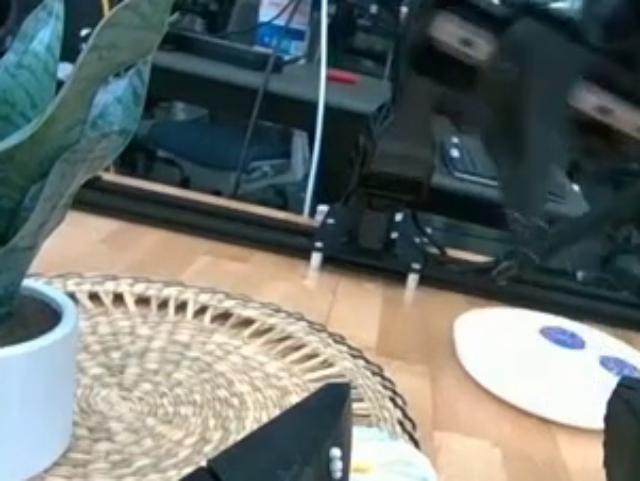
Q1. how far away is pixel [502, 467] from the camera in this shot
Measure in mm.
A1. 436 mm

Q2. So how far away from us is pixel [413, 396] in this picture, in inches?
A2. 20.0 in

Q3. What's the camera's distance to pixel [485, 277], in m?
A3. 0.767 m

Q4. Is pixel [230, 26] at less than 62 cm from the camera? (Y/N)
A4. N

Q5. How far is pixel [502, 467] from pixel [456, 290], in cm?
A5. 33.9 cm

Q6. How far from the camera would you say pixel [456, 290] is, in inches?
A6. 29.9 in

